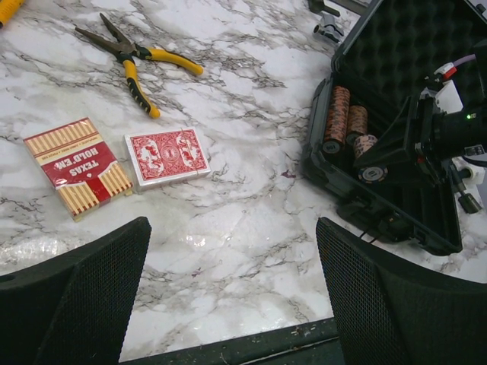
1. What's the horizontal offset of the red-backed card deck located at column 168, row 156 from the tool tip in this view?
8.5 cm left
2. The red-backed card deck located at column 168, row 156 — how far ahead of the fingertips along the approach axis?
Around 17.4 cm
